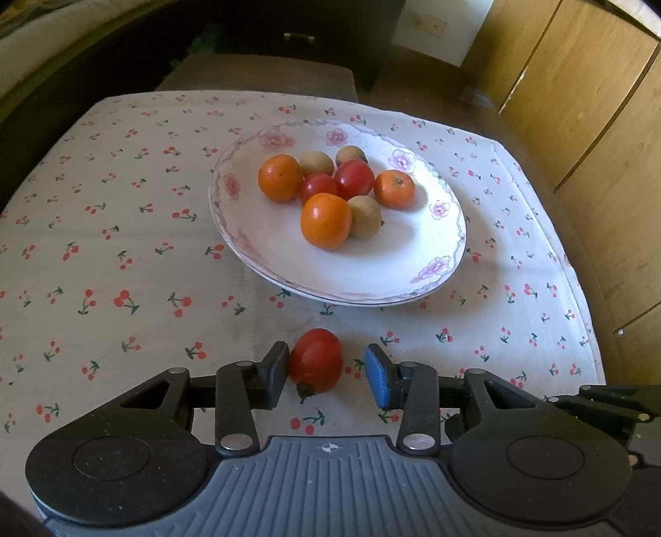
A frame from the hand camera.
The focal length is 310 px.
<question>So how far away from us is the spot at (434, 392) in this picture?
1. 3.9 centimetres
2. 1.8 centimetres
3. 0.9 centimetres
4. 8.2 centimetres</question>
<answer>4.</answer>
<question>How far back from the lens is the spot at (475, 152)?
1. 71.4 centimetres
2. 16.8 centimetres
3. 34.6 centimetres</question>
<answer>3.</answer>
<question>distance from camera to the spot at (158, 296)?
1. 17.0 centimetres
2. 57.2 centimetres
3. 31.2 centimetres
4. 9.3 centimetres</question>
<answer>1.</answer>
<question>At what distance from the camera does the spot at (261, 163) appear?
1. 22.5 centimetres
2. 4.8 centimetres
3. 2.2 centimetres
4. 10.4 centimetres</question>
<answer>1.</answer>
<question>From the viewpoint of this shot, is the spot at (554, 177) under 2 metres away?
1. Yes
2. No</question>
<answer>1.</answer>
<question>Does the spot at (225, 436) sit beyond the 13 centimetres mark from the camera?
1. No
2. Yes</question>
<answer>1.</answer>
